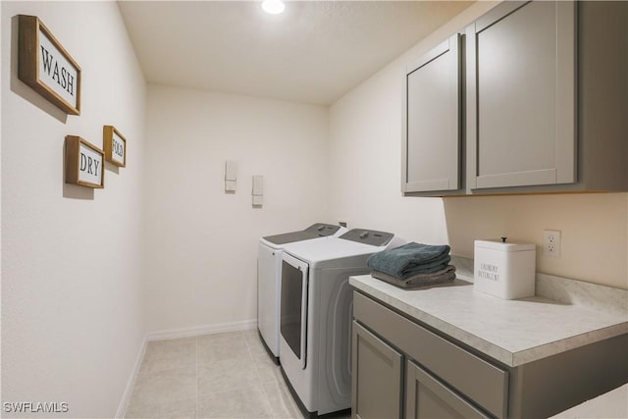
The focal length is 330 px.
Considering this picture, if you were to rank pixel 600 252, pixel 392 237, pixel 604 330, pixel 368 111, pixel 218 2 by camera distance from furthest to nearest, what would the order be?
pixel 368 111 → pixel 392 237 → pixel 218 2 → pixel 600 252 → pixel 604 330

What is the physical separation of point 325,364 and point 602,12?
77.8 inches

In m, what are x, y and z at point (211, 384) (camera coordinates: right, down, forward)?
(-0.72, 1.23, 2.32)

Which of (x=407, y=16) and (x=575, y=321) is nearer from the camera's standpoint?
(x=575, y=321)

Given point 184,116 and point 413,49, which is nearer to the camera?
point 413,49

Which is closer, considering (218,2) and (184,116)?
(218,2)

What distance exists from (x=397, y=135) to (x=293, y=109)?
57.3 inches

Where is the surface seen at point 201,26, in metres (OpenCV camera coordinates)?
(-0.69, -1.12, 2.02)

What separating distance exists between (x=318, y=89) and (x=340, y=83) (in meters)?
0.25

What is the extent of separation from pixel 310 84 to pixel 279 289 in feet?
5.99

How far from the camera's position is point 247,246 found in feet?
10.9

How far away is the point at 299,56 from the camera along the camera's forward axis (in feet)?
7.94

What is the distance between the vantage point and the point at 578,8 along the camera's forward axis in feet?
3.38

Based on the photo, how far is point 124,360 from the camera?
2.03 meters

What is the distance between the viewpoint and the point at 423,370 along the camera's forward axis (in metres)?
1.21

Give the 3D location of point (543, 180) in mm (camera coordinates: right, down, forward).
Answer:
(779, -100, 1118)

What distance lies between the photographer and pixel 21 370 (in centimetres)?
84

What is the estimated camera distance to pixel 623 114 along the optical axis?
1102 millimetres

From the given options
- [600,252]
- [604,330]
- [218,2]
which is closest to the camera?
[604,330]

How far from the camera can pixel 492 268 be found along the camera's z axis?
142 cm

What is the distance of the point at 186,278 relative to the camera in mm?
3117

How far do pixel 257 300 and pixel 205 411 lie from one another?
1340 mm

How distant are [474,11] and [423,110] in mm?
673
